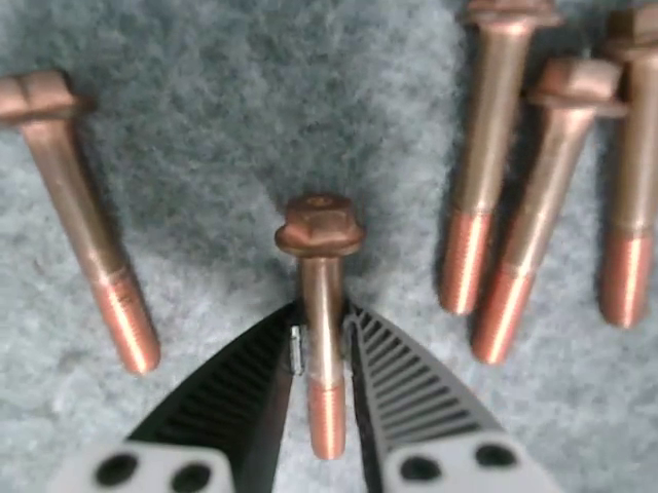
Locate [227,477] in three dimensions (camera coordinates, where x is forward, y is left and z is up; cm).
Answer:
(7.2, 1.6, -3.6)

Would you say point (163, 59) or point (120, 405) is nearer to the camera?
point (163, 59)

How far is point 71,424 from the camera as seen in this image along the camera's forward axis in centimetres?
16.2

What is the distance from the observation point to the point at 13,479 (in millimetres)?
169

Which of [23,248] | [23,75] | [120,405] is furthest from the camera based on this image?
[120,405]

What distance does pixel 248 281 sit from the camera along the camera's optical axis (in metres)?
0.147

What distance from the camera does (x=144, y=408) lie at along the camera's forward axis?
160 millimetres

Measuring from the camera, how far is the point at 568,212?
14.2 cm

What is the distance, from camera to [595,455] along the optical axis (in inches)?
6.80

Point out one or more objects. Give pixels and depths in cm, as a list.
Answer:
- copper bolt [320, 231]: 11.5 cm

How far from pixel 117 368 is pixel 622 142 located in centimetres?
16.9

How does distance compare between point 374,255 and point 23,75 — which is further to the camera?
point 374,255

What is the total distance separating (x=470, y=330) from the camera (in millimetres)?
156

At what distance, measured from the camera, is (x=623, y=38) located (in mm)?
120

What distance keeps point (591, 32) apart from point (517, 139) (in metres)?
0.033

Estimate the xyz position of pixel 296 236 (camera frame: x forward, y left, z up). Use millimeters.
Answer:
(117, 8, 2)

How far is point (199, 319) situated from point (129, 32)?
8.6 centimetres

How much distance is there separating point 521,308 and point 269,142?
91mm
